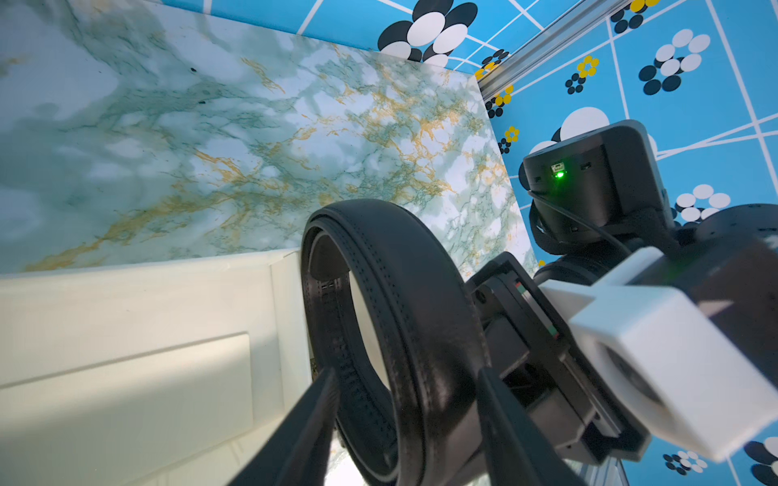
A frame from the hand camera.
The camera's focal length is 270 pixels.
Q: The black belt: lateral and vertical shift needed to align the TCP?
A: 11 millimetres right / 10 millimetres up
